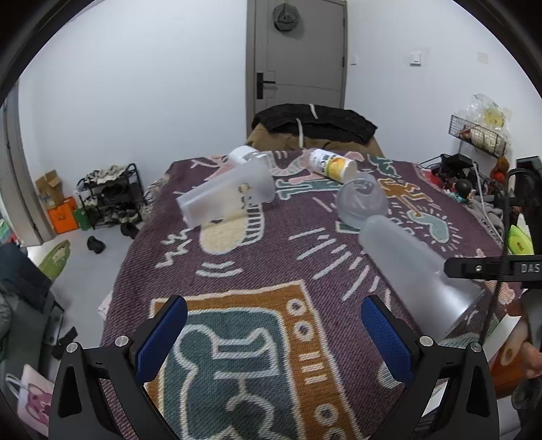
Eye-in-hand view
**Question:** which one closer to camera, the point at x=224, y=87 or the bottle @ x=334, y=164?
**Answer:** The bottle @ x=334, y=164

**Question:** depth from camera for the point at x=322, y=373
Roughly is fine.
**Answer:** Approximately 16 cm

